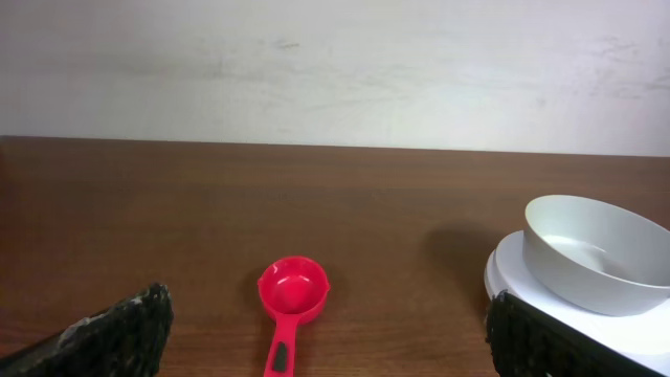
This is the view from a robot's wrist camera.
How far ahead of your fingertips is the red scoop at <294, 286>, counting only the way the gripper faces (millimetres)?
~165 millimetres

In gripper-forward terms, how far away is the bowl at <597, 249> from the tips (millimetres)?
~196 millimetres

Please say if the red scoop at <294, 286> is on the left or right of the tool.
left

